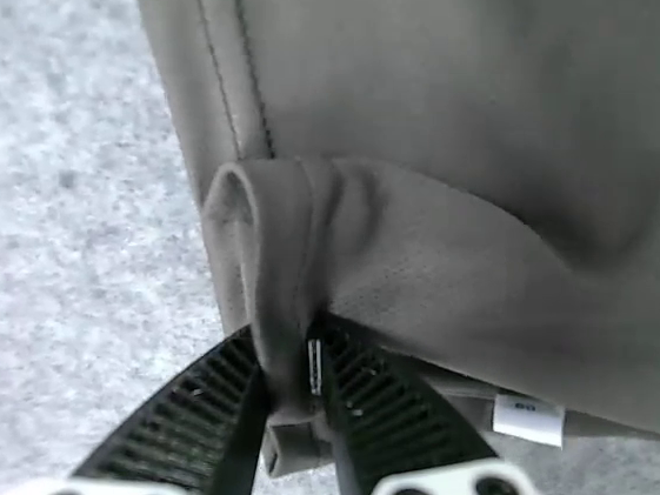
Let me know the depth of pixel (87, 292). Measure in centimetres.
approx. 13.3 cm
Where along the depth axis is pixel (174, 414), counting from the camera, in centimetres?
approx. 9.2 cm
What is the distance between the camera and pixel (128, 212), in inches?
approx. 4.8 in
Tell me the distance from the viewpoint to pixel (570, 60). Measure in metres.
approx. 0.105 m
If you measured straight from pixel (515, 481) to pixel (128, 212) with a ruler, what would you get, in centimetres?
approx. 9.5 cm
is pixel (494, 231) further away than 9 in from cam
no
